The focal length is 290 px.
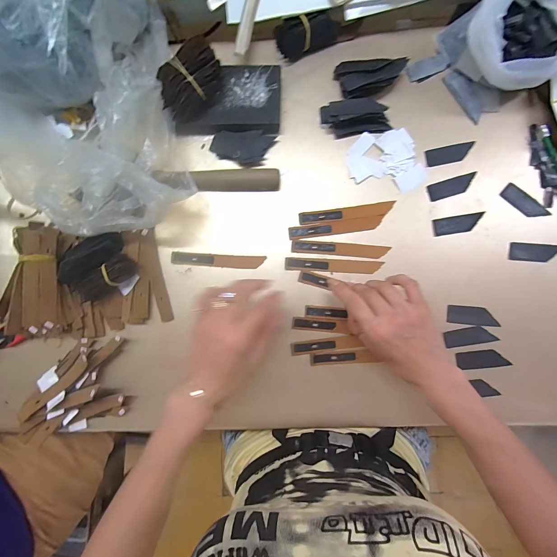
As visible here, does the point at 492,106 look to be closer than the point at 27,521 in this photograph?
Yes

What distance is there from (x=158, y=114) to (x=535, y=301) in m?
0.527

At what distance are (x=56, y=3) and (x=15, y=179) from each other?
189 mm

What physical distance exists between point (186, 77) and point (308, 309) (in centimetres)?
31.5

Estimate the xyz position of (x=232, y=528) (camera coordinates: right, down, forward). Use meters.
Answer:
(-0.033, 0.180, 0.207)

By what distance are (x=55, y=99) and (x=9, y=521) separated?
591 mm

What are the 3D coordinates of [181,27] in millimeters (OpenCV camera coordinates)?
(-136, -352, 404)

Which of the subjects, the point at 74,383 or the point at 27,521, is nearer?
the point at 74,383

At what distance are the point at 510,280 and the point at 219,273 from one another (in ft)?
1.228

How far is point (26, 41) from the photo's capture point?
0.299 metres

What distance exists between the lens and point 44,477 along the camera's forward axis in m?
0.466

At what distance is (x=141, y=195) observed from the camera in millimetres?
306

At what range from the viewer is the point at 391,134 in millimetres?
380

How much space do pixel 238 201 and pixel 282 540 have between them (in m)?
0.350

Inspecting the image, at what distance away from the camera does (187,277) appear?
1.260 feet

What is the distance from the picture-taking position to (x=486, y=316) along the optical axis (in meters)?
0.366

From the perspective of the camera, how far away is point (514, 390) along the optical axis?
35.6 centimetres

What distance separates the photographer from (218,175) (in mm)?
364

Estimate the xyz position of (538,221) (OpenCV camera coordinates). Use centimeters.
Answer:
(33.3, -7.3, 36.9)

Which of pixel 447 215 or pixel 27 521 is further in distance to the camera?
pixel 27 521

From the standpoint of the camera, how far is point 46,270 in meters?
0.353

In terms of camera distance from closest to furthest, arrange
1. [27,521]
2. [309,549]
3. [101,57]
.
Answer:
[309,549] < [101,57] < [27,521]

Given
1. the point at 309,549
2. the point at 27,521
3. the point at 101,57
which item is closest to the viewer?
the point at 309,549
